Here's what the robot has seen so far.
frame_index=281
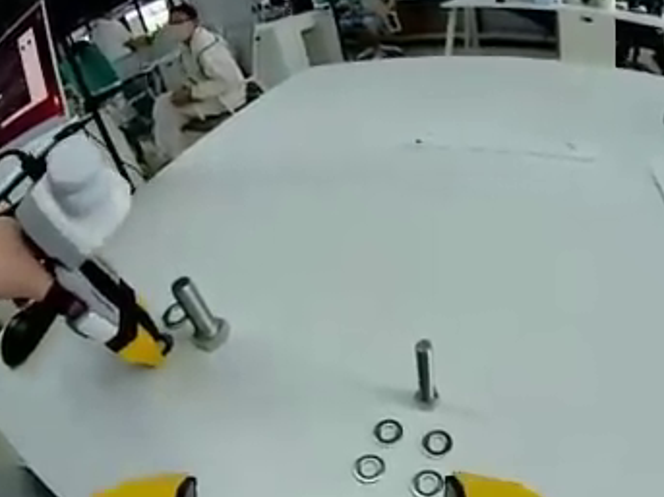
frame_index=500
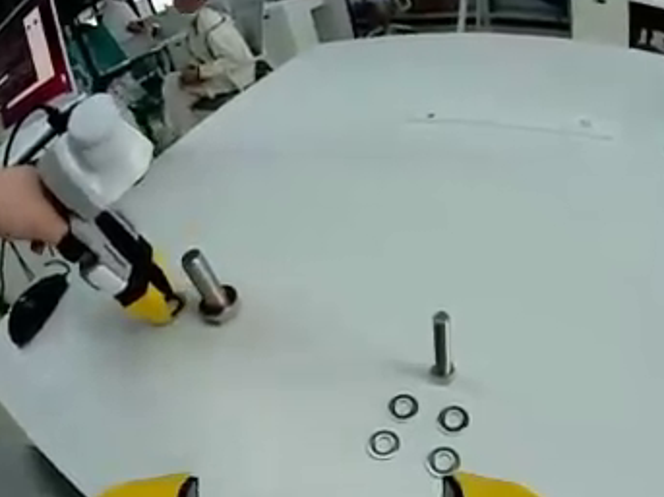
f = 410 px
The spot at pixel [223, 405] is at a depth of 27.4 cm.
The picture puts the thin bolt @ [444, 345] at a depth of 22.6 cm.
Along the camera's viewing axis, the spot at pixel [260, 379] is 28.5 cm out.
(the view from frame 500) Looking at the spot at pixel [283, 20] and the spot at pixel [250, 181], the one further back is the spot at pixel [283, 20].
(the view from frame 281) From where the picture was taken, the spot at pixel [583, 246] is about 33.9 cm away.
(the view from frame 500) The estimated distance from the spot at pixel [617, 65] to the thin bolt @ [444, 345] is 84.2 cm.
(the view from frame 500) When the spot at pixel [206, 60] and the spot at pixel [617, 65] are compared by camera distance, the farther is the spot at pixel [206, 60].
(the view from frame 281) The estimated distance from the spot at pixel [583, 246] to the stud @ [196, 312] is 35.8 cm.
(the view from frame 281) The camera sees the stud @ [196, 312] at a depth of 32.2 cm.
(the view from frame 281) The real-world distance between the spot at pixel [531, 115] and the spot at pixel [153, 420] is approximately 67.8 cm.
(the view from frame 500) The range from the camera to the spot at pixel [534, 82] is 60.9 cm.
